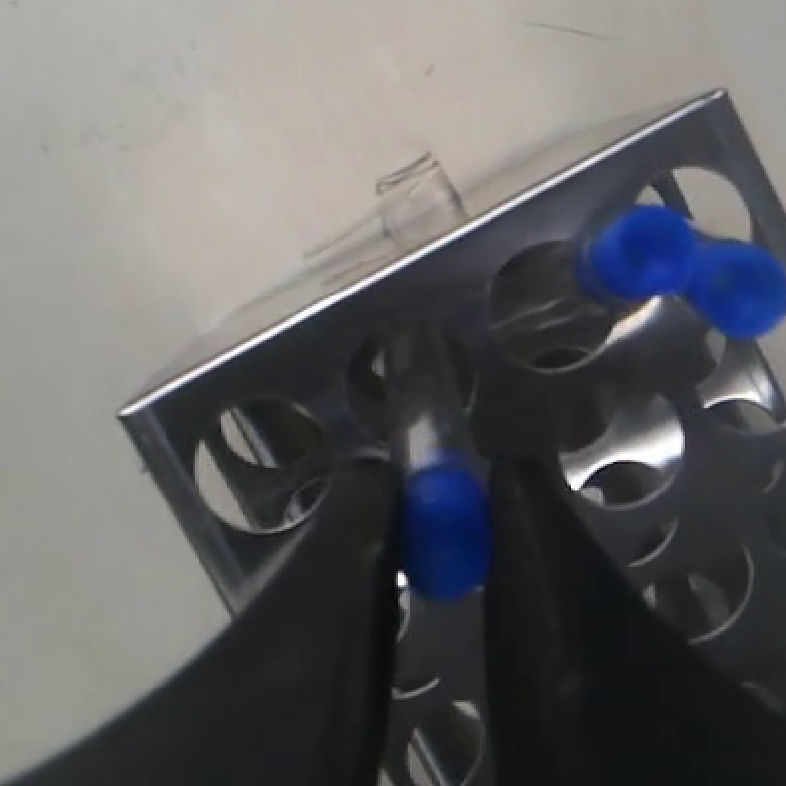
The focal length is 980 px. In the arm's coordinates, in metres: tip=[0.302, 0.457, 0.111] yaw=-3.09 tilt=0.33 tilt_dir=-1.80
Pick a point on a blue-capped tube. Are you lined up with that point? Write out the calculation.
Blue-capped tube: pixel (444, 532)
Going straight down, the gripper lands at: (446, 528)
Error right in the picture ≈ -0.001 m
Error up in the picture ≈ 0.002 m
Picture right, in the arm's axes = (cos(yaw), sin(yaw)) = (cos(-3.09), sin(-3.09)) = (-0.999, -0.052)
Picture up, in the arm's axes = (-sin(yaw), cos(yaw)) = (0.052, -0.999)
Move = error right × picture right + error up × picture up = -0.001 × (-0.999, -0.052) + 0.002 × (0.052, -0.999) = (0.001, -0.002) m
Goal = tip + move = (0.302, 0.457) + (0.001, -0.002) = (0.303, 0.455) m
Length of the move = √(0.001² + (-0.002)²) = 0.002 m
Lined up (within 0.02 m)? 0.002 < 0.02, so yes
